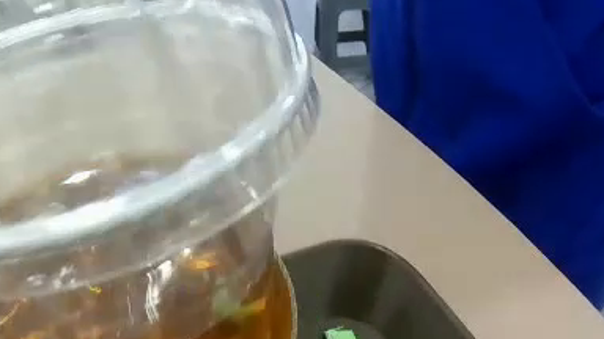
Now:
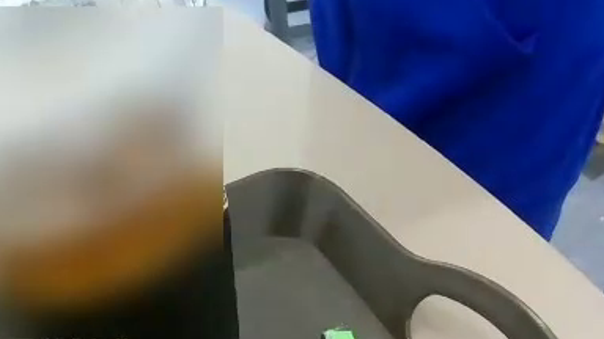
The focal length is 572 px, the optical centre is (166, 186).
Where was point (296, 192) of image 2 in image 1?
[367, 271]
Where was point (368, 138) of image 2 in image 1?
[441, 204]
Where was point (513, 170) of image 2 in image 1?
[577, 240]
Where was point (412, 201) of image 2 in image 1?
[488, 285]
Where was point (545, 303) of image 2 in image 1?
out of view
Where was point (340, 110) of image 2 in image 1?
[410, 168]
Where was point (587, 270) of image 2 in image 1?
out of view
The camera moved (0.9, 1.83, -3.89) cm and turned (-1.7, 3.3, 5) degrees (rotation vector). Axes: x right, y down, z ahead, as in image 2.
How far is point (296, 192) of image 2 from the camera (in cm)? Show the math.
In image 1: (367, 271)
Lens distortion: too large to triangulate
Estimated depth ~ 27.1 cm
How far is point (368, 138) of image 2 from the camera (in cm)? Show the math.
In image 1: (441, 204)
Lens distortion: too large to triangulate
Estimated depth ~ 33.3 cm
